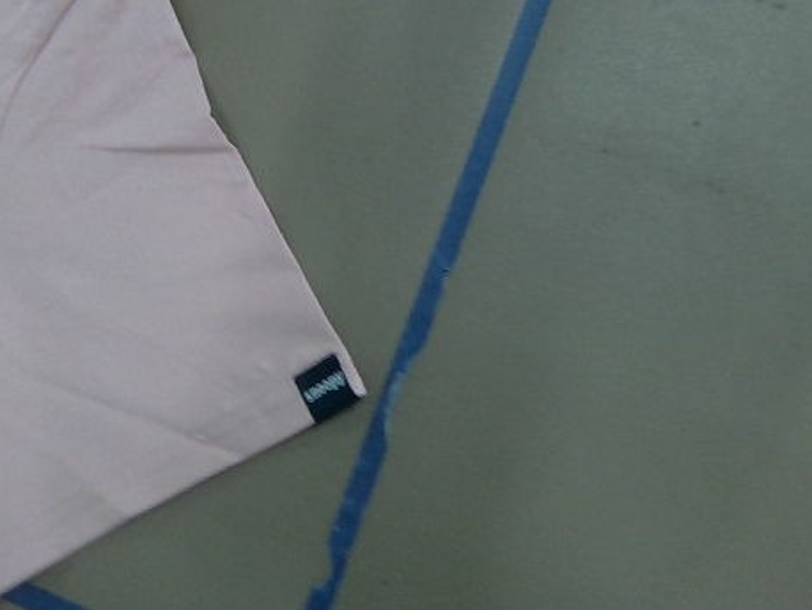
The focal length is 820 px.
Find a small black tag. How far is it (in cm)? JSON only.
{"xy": [327, 385], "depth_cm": 32.1}
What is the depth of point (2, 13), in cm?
35.8
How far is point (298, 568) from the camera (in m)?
0.312
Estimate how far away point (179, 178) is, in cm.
34.1
